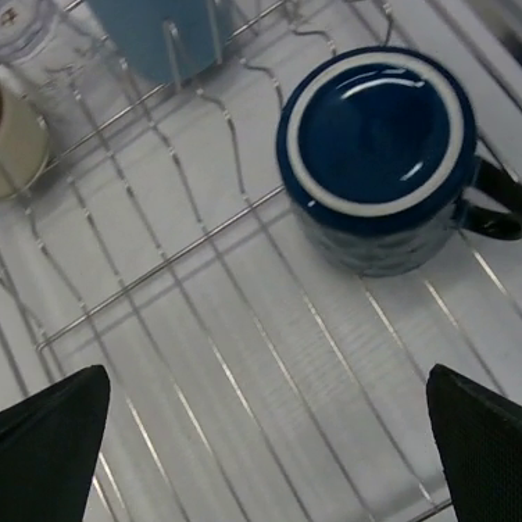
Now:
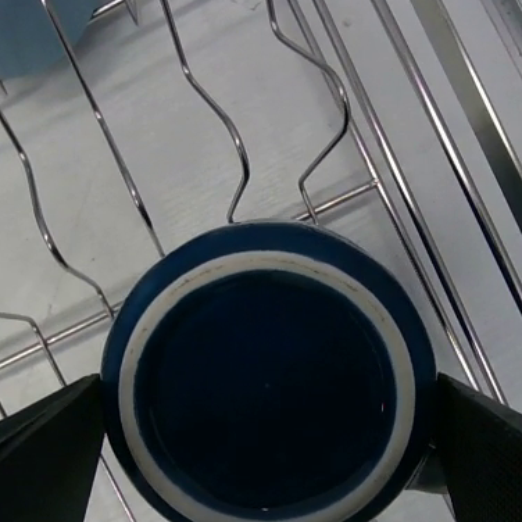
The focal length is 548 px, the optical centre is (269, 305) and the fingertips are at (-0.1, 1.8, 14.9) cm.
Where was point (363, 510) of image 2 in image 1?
[438, 188]
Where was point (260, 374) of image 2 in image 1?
[371, 123]
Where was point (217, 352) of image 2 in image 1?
[344, 113]
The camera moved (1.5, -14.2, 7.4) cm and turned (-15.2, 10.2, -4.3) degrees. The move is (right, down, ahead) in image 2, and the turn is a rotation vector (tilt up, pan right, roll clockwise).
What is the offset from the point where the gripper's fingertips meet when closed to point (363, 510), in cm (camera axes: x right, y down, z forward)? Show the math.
In image 1: (438, 188)
Lens distortion: small
Corrected for the turn = (438, 188) rotated by (15.2, -10.2, 4.3) degrees = (360, 42)
Disparity in y = 42 − 510 = -468 px
Pixels from centre = 42 − 305 = -263 px
Depth = (focal length × move down − pixels from centre × move ahead) ÷ disparity = (548 × (-14.2) − (-263) × 7.4) ÷ (-468) = (-7781.6 − (-1946.2)) ÷ (-468) = -5835.4 ÷ (-468) = 12.5 cm
Right of the camera = (x − centre x) × depth ÷ focal length = (363 − 269) × 12.5 ÷ 548 = 2.1 cm
Down from the camera = (y − centre y) × depth ÷ focal length = (510 − 305) × 12.5 ÷ 548 = 4.7 cm
Offset = (right, down, depth) − fingertips = (2.1, 4.7, 12.5) − (-0.1, 1.8, 14.9) = (2.2, 2.9, -2.4) cm
Between the fingers? maybe
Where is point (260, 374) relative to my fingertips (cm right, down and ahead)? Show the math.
In image 1: (371, 123)
Lens distortion: small
Corrected for the turn = (371, 123) rotated by (15.2, -10.2, 4.3) degrees = (299, -47)
Disparity in y = -47 − 374 = -421 px
Pixels from centre = -47 − 305 = -352 px
Depth = (focal length × move down − pixels from centre × move ahead) ÷ disparity = (548 × (-14.2) − (-352) × 7.4) ÷ (-421) = (-7781.6 − (-2604.8)) ÷ (-421) = -5176.8 ÷ (-421) = 12.3 cm
Right of the camera = (x − centre x) × depth ÷ focal length = (260 − 269) × 12.3 ÷ 548 = -0.2 cm
Down from the camera = (y − centre y) × depth ÷ focal length = (374 − 305) × 12.3 ÷ 548 = 1.5 cm
Offset = (right, down, depth) − fingertips = (-0.2, 1.5, 12.3) − (-0.1, 1.8, 14.9) = (-0.1, -0.3, -2.6) cm
Between the fingers? no
